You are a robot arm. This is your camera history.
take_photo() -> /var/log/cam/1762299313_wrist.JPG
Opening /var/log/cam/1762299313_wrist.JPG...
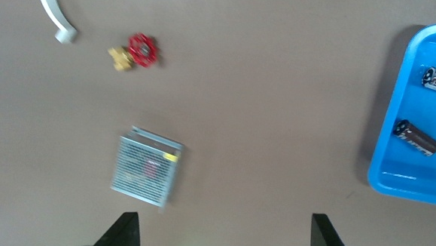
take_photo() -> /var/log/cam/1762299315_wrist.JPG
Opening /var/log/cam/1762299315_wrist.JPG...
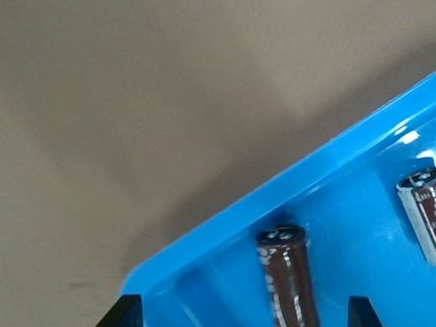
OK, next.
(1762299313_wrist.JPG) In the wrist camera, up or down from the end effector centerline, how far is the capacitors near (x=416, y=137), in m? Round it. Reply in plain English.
Looks like 0.01 m up.
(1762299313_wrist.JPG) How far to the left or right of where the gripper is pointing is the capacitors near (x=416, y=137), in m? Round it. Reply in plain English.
My estimate is 0.27 m to the right.
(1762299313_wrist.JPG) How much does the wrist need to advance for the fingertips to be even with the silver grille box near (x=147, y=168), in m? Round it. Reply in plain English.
I'd say 0.34 m.
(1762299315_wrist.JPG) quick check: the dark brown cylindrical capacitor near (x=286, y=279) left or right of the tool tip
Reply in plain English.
right
